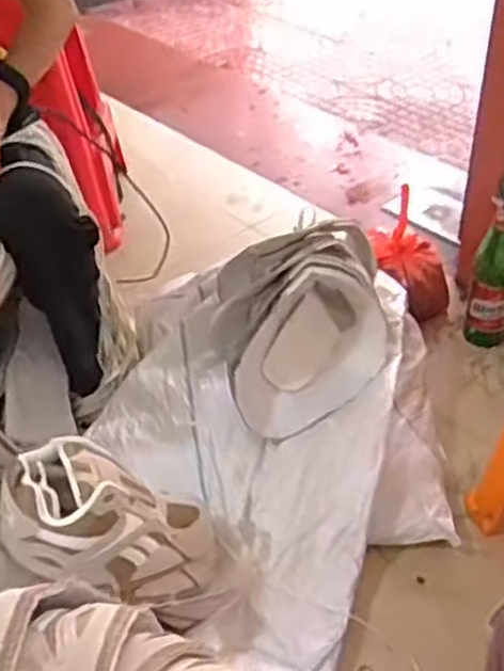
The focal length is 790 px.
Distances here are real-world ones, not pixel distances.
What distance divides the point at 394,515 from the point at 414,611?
4.78 inches

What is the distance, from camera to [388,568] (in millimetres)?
1013

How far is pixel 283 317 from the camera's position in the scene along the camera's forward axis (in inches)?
44.27

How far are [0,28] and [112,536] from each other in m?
0.873

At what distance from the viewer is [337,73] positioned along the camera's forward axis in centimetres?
246.5

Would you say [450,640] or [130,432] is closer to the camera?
[450,640]

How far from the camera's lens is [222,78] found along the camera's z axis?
7.259ft

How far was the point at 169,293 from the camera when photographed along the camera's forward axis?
4.270 ft

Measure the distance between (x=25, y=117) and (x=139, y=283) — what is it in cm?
51.8

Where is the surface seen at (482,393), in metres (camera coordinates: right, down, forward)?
(0.371, 0.093, 1.258)

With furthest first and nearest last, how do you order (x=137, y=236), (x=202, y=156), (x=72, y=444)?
(x=202, y=156), (x=137, y=236), (x=72, y=444)

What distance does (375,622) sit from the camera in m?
0.945

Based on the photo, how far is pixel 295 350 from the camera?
1134 millimetres

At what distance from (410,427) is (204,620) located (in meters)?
0.410

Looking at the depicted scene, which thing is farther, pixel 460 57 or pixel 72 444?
pixel 460 57

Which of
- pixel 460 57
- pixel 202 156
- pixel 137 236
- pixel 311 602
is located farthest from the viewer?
pixel 460 57

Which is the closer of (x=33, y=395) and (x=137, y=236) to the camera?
(x=33, y=395)

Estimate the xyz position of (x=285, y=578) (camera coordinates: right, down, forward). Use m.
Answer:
(0.043, 0.310, 0.990)

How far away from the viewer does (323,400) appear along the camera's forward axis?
1136 millimetres

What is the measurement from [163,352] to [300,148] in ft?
2.758

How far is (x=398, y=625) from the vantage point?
0.944 meters

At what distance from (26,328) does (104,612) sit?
0.697 metres

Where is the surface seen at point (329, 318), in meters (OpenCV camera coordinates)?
(0.116, -0.025, 1.179)
